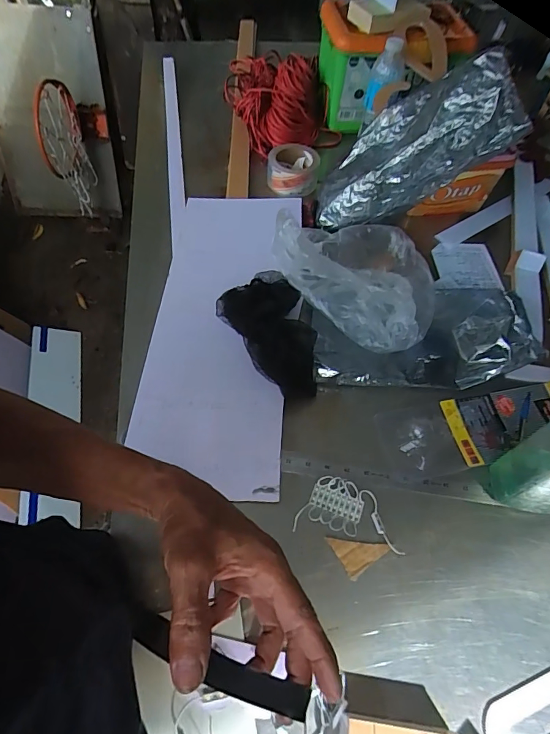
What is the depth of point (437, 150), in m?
0.630
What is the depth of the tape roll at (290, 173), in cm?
84.9
